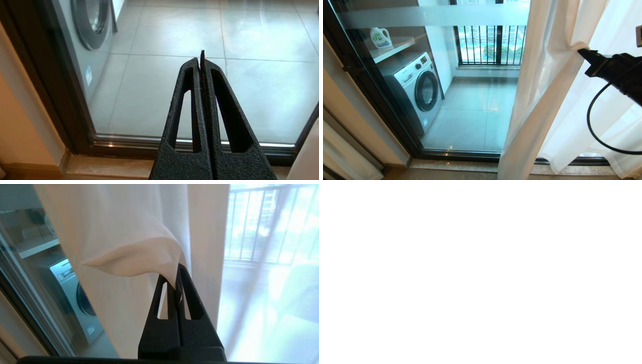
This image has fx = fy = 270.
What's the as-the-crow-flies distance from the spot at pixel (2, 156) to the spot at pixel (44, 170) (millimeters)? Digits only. 169
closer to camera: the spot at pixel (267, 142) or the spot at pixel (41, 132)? spot at pixel (41, 132)
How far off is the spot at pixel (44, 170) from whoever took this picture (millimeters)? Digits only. 1152
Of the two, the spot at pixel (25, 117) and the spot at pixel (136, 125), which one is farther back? spot at pixel (136, 125)
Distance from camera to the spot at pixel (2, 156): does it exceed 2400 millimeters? Nope.
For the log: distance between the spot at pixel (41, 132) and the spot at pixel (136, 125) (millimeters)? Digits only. 388
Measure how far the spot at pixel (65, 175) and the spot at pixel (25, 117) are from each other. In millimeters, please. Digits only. 425
